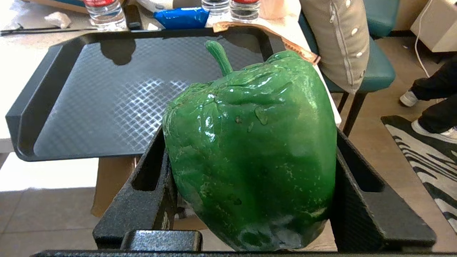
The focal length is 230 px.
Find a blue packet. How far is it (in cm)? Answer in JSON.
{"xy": [181, 18], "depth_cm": 47.9}
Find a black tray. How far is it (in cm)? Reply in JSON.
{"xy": [108, 77], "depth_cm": 41.6}
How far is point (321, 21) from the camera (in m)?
0.581
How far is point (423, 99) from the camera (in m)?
1.475
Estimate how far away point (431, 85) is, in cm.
136.7
